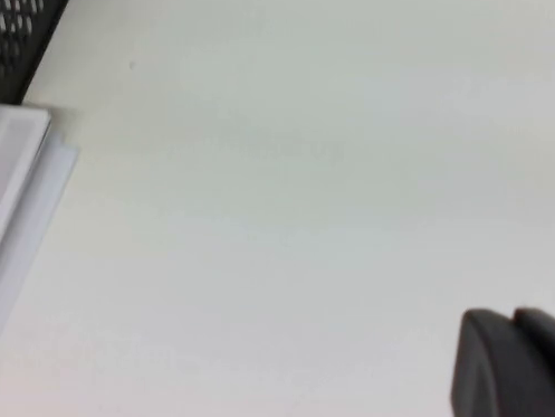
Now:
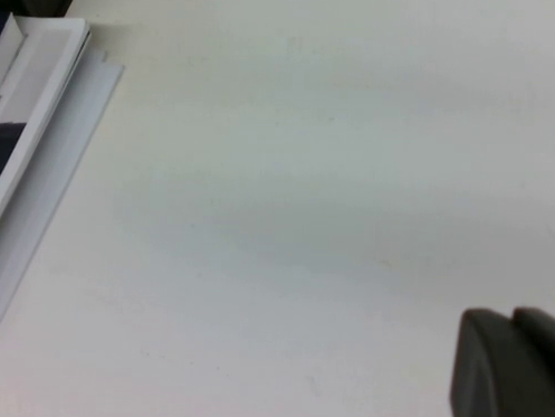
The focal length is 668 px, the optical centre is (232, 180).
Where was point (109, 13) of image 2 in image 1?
[65, 96]
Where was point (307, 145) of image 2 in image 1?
[233, 229]
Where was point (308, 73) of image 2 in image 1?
[235, 162]
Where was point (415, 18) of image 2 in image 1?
[322, 117]
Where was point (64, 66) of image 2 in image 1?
[29, 154]
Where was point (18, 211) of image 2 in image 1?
out of view
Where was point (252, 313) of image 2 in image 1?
[188, 374]
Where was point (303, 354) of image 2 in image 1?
[226, 408]
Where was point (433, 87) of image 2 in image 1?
[334, 181]
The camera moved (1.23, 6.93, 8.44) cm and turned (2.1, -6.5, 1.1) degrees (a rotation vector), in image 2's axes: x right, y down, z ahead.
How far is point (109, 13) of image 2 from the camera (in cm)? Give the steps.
In image 1: (65, 96)
Lens distortion: small
Without the rotation = (65, 96) rotated by (-2.1, 6.5, -1.1) degrees = (143, 125)
Parallax in y = 125 - 13 = 112 px
Pixels from centre = 125 - 180 = -55 px
Depth = (focal length · move down - pixels from centre · move ahead) / parallax = (668 · 6.93 - (-55) · 8.44) / 112 = (4629.24 - (-464.2)) / 112 = 5093.44 / 112 = 45.5 cm
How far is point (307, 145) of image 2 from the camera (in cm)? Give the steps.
In image 1: (233, 229)
Lens distortion: small
Without the rotation = (233, 229) rotated by (-2.1, 6.5, -1.1) degrees = (310, 253)
Parallax in y = 253 - 145 = 108 px
Pixels from centre = 253 - 180 = 73 px
Depth = (focal length · move down - pixels from centre · move ahead) / parallax = (668 · 6.93 - 73 · 8.44) / 108 = (4629.24 - 616.12) / 108 = 4013.12 / 108 = 37.2 cm
